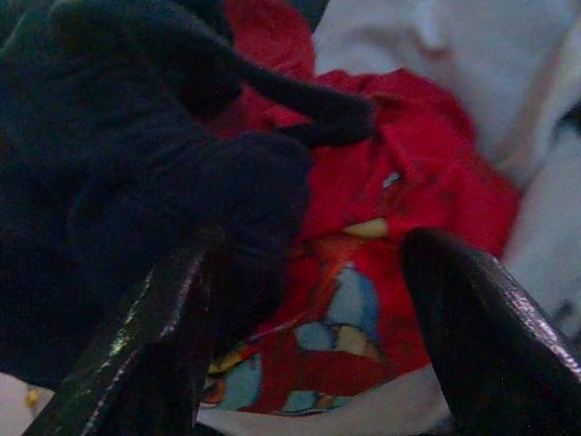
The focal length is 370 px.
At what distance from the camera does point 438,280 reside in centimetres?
8.1

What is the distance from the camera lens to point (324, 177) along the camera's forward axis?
0.12 metres

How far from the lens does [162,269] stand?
0.239 ft

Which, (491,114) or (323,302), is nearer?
(323,302)

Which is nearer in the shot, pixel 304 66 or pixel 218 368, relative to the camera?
pixel 218 368

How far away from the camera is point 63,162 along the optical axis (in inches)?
4.25

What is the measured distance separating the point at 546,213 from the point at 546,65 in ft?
0.18

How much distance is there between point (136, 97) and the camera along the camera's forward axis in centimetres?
11.5

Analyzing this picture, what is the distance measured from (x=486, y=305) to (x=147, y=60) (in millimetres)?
116

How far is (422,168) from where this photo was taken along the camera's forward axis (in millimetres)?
117

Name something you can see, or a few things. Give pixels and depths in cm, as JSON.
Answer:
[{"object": "red garment", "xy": [408, 173], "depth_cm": 11.7}]

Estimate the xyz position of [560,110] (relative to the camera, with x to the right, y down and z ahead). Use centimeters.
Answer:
(8.4, -3.4, 11.5)

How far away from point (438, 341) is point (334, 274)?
0.03 m

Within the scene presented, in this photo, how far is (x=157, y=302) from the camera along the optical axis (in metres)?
0.07

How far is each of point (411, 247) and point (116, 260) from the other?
8.2 centimetres

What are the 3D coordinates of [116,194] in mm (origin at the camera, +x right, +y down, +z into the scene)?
(-51, -7, 105)

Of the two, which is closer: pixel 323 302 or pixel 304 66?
pixel 323 302

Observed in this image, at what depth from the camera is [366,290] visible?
0.10 metres
